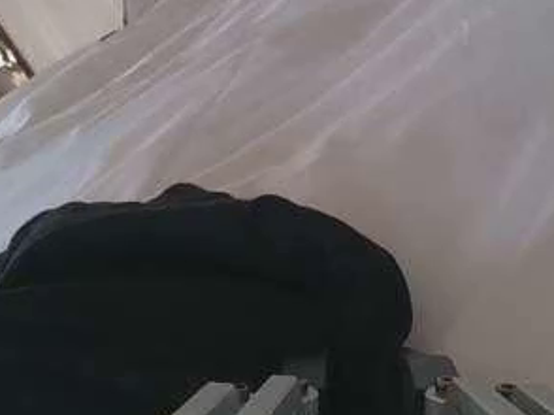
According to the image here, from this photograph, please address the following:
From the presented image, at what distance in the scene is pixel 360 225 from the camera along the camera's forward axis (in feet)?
0.90

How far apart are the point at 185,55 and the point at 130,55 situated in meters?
0.21

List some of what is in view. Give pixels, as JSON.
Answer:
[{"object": "black fabric", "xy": [17, 387]}]

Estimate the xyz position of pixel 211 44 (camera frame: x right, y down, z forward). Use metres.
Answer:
(-0.061, -0.156, 0.712)

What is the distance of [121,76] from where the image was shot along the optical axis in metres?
0.81

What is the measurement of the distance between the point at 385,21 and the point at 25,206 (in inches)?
11.23

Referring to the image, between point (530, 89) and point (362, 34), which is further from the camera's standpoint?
point (362, 34)

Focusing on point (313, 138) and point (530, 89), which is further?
point (313, 138)

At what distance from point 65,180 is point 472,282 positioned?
372 mm

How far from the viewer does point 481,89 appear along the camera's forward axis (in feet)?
1.02

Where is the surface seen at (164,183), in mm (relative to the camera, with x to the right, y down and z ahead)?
(-60, -13, 406)

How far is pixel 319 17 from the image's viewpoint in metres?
0.54

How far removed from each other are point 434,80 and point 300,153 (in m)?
0.07

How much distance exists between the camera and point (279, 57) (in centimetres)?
49.0

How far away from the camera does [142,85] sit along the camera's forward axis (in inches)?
27.25

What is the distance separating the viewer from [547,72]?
29.6 centimetres

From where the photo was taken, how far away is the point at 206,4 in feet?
3.39
